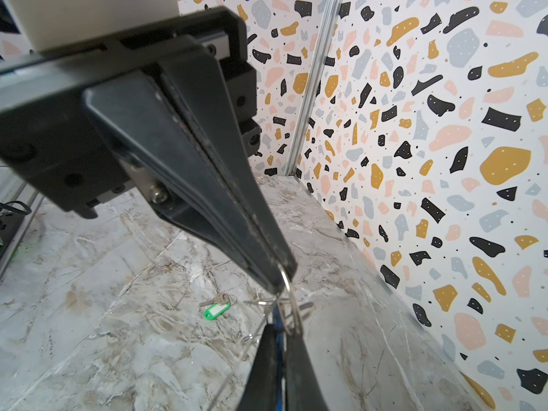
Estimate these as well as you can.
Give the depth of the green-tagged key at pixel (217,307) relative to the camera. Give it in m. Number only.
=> 0.426
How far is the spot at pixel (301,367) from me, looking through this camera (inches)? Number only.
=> 2.7
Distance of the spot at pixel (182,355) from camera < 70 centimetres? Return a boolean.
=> True
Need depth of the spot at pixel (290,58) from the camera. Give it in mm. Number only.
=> 734
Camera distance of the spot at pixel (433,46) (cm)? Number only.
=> 46.1
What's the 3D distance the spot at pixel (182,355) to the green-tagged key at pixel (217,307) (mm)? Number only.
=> 87
